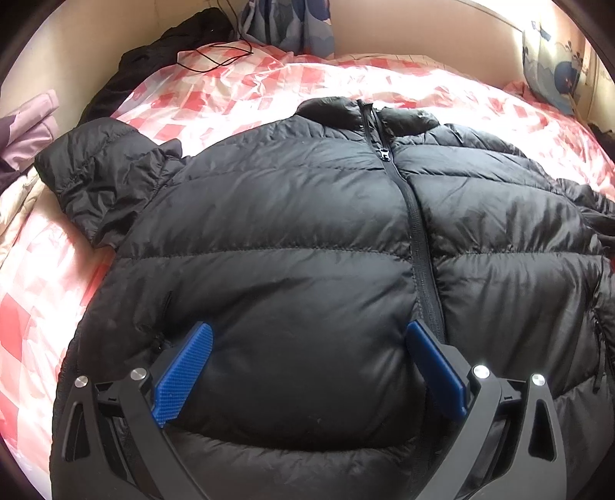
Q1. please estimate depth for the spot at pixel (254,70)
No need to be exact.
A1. Estimated at 18 inches.

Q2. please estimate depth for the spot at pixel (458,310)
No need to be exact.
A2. Estimated at 4 inches.

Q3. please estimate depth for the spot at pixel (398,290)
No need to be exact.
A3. Estimated at 4 inches.

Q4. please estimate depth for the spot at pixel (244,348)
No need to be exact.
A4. Estimated at 4 inches.

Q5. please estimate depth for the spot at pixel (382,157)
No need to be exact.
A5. Estimated at 10 inches.

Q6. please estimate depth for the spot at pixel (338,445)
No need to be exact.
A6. Estimated at 3 inches.

